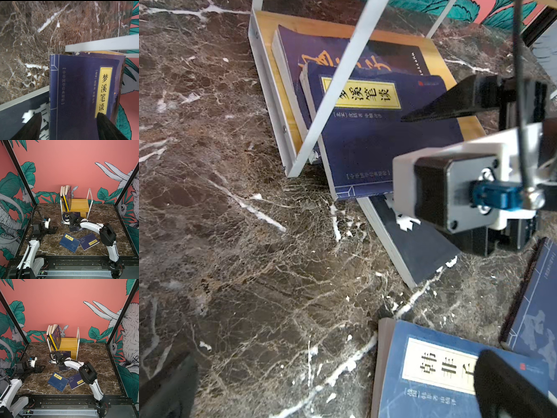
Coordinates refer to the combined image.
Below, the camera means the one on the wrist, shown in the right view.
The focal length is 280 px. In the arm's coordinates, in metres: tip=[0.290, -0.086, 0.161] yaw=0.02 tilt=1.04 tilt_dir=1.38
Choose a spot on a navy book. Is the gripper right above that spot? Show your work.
Navy book: at (318, 48)
Spot straight below the gripper: (264, 377)
Offset right in the picture ≈ 0.016 m
Offset up in the picture ≈ 0.299 m
Picture right, in the arm's axes = (cos(yaw), sin(yaw)) = (cos(0.02), sin(0.02)) = (1.000, 0.020)
Picture up, in the arm's axes = (-sin(yaw), cos(yaw)) = (-0.020, 1.000)
Move = offset right × picture right + offset up × picture up = 0.016 × (1.000, 0.020) + 0.299 × (-0.020, 1.000) = (0.010, 0.299) m
Target = tip + move = (0.290, -0.086) + (0.010, 0.299) = (0.300, 0.213) m
Distance to move = √(0.010² + 0.299²) = 0.299 m
Lined up (within 0.02 m)? 0.299 ≥ 0.02, so no
